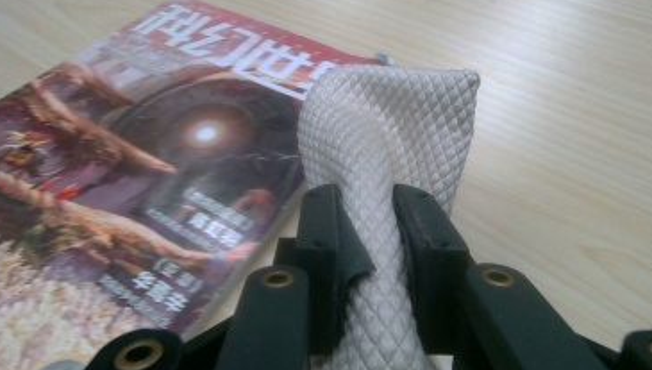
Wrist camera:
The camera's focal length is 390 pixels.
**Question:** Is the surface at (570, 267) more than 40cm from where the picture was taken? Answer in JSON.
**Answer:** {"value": false}

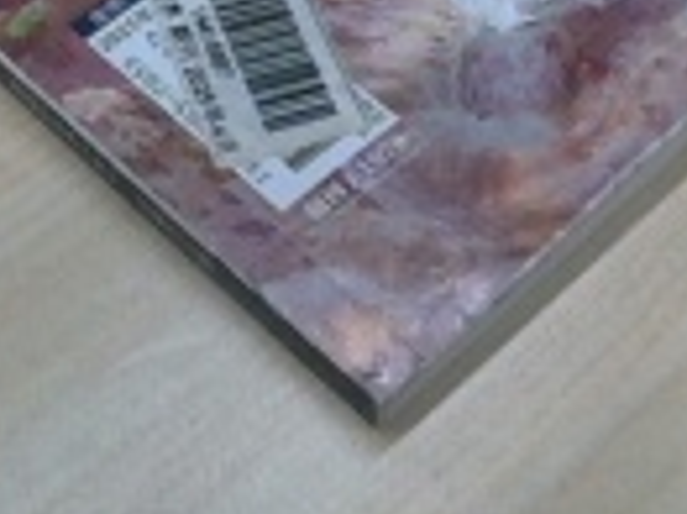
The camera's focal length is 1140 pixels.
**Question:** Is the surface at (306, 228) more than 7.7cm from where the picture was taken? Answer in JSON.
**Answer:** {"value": true}

